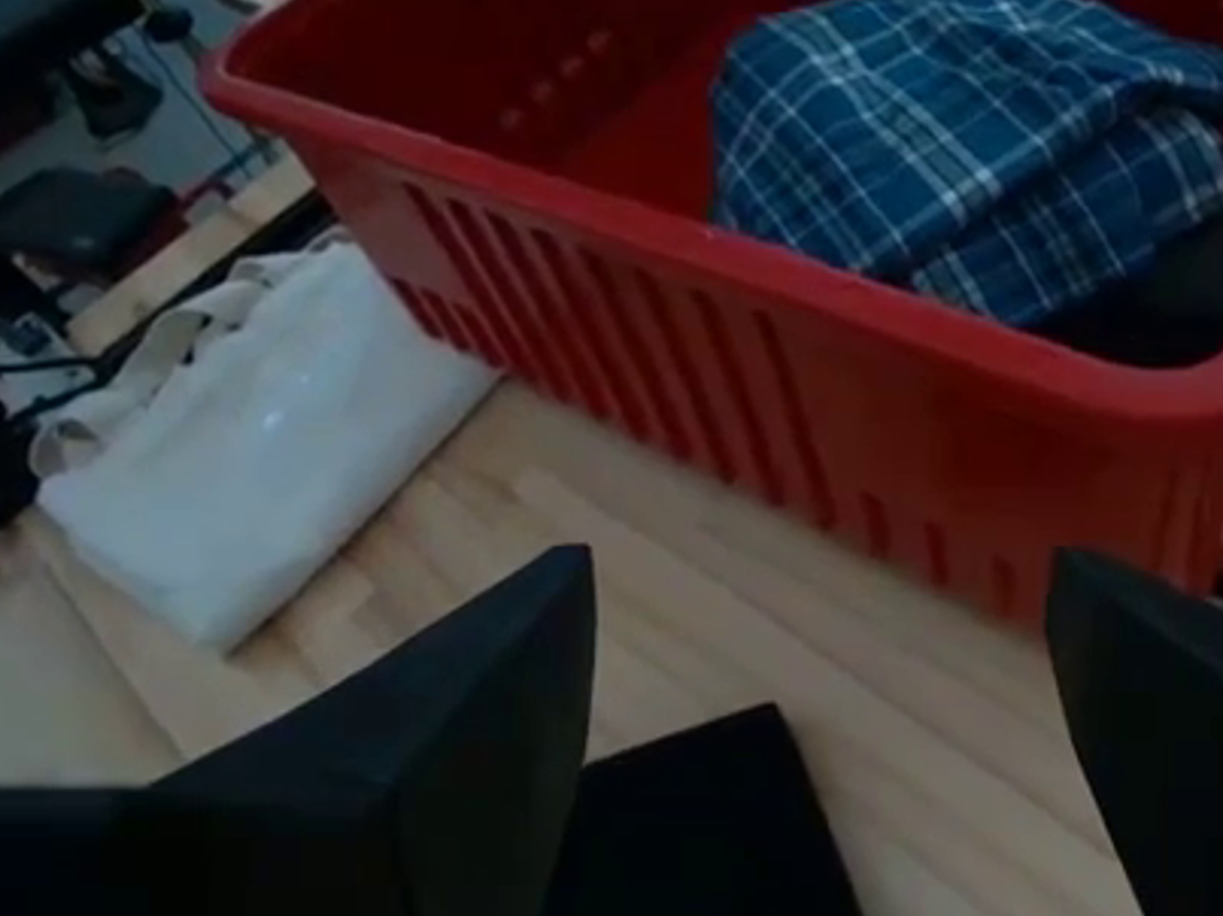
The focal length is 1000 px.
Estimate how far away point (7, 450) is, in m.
0.691
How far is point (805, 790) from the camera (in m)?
0.455
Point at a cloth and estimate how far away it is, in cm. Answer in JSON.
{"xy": [969, 144], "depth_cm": 43.0}
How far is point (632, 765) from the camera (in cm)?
48.3
